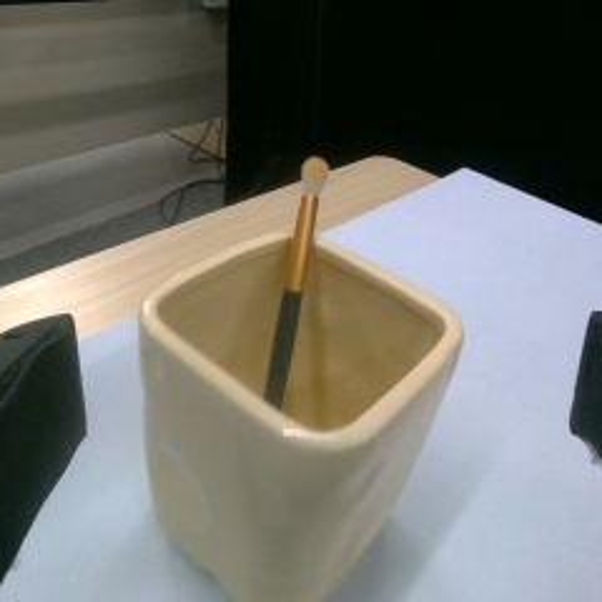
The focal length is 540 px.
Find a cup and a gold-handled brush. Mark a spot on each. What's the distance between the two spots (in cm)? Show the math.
Cup: pixel (277, 482), depth ≈ 14.2 cm
Gold-handled brush: pixel (317, 169), depth ≈ 19.6 cm
Gap in the image plane ≈ 9.6 cm
Depth gap = 19.6 - 14.2 = 5.4 cm
Total distance = sqrt(gap in the image plane^2 + depth gap^2) = sqrt(9.6^2 + 5.4^2) = 11.0 cm
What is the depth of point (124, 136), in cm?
152.8
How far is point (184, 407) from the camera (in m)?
0.156
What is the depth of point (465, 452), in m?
0.269
